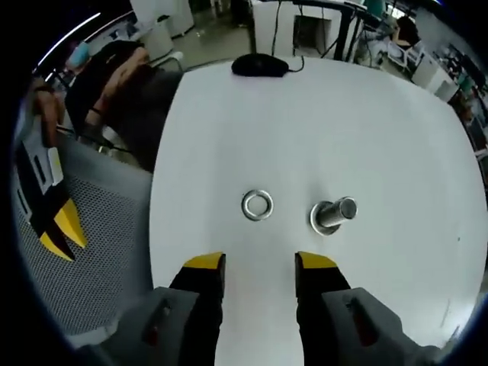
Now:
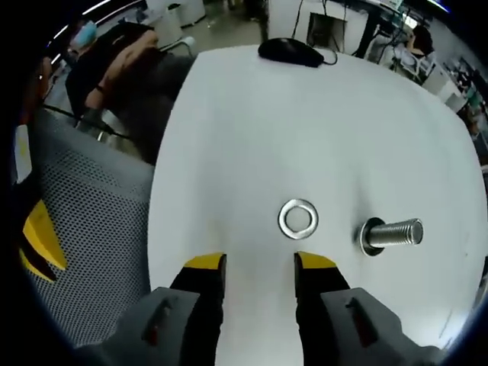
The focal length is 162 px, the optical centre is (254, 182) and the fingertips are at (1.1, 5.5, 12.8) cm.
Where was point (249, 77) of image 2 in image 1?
[223, 93]
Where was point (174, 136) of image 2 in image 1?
[167, 147]
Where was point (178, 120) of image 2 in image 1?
[169, 134]
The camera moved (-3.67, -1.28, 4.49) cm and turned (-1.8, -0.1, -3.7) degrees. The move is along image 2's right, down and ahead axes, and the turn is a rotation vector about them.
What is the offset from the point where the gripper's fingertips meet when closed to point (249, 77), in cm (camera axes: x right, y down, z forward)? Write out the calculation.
Match in image 1: (223, 93)
Lens distortion: too large to triangulate
Depth ≈ 20.0 cm
Right of the camera ≈ -0.7 cm
Down from the camera ≈ -15.3 cm
From the fingertips = (right, down, depth) - fingertips = (-0.7, -15.3, 20.0) - (1.1, 5.5, 12.8) = (-1.8, -20.8, 7.2) cm
Between the fingers? no
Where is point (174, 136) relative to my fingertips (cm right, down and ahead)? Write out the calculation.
Match in image 1: (167, 147)
Lens distortion: too large to triangulate
Depth ≈ 17.3 cm
Right of the camera ≈ -9.8 cm
Down from the camera ≈ -5.6 cm
From the fingertips = (right, down, depth) - fingertips = (-9.8, -5.6, 17.3) - (1.1, 5.5, 12.8) = (-10.9, -11.1, 4.5) cm
Between the fingers? no
